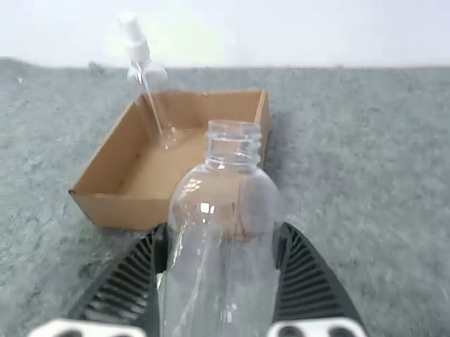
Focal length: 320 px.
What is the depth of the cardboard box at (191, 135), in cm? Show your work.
Physical span ≈ 20.9 cm
Endpoints: (77, 202), (266, 92)
Span in pixels = √((266 − 77)² + (202 − 92)²) = 219 px
Depth = focal length × physical span / span in pixels = 320 × 20.9 / 219 = 30.5 cm
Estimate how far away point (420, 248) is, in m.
0.24
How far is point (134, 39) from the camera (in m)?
0.29
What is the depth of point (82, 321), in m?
0.07
